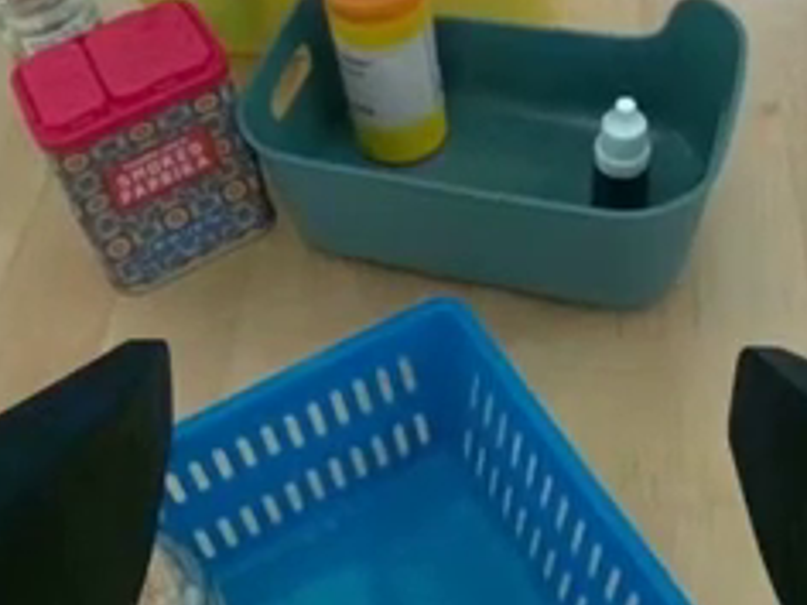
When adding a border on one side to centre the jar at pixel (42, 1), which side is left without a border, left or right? right
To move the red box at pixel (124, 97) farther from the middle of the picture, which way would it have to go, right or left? left
